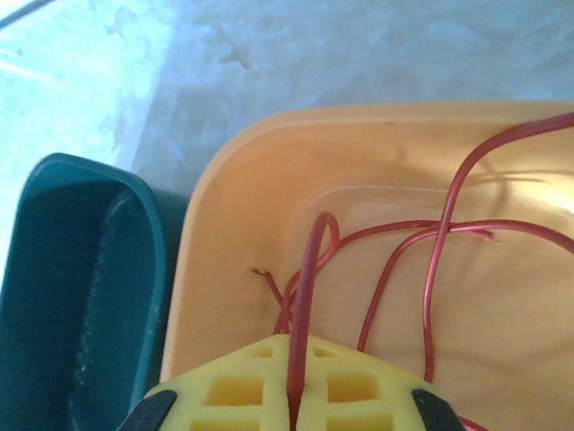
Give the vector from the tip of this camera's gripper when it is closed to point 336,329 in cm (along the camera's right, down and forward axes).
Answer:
(2.4, 1.8, 7.9)

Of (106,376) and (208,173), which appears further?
(106,376)

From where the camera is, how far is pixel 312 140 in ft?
0.425

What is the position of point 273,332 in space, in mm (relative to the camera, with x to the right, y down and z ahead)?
(-7, 60, 187)

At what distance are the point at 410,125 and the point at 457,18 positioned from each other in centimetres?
9.3

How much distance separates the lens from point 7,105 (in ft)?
1.427

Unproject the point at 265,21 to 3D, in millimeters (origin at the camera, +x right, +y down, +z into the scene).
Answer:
(-13, -123, 217)

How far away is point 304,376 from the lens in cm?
6.7

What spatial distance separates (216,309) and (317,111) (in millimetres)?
97

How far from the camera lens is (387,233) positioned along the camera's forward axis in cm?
16.0

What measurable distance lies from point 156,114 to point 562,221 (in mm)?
259

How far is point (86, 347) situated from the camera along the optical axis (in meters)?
0.287

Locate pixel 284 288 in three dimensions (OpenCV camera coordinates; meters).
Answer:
(-0.001, 0.036, 0.185)

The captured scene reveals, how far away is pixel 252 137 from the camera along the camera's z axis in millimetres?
133

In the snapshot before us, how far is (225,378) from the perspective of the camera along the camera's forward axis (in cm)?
7.0

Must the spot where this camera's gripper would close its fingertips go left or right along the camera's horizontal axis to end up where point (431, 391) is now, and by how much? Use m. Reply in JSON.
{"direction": "right", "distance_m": 0.026}

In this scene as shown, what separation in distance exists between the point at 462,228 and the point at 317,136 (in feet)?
0.214

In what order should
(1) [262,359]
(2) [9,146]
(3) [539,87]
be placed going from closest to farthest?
1. (1) [262,359]
2. (3) [539,87]
3. (2) [9,146]

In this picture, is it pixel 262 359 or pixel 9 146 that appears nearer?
pixel 262 359

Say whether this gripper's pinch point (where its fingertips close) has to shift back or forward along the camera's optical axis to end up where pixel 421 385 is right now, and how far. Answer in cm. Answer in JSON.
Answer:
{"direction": "back", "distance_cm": 2.8}

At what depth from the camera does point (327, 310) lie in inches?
6.90

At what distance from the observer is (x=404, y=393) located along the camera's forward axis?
0.204 feet

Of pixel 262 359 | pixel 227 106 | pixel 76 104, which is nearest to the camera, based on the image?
pixel 262 359

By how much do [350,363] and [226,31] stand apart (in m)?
0.231

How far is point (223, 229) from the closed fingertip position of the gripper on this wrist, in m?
0.073

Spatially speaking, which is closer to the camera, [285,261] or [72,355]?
[285,261]

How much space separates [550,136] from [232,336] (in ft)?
0.478
